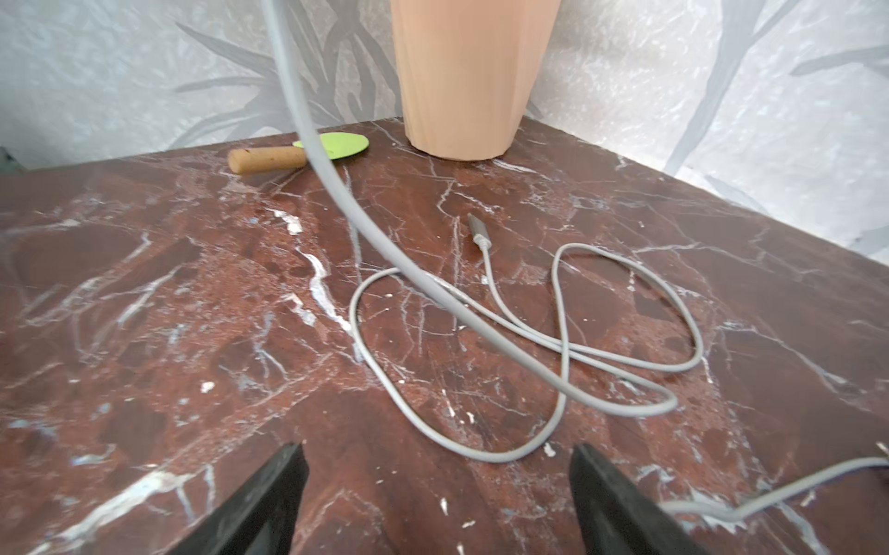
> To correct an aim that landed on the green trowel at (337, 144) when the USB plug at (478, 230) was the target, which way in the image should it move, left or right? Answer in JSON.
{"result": "right"}
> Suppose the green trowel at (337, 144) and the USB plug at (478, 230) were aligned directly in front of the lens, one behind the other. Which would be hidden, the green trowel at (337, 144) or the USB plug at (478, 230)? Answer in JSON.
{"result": "the green trowel"}
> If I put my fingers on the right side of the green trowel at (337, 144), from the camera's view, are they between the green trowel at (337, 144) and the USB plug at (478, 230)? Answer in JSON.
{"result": "yes"}
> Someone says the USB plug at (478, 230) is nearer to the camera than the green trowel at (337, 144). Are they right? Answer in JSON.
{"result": "yes"}
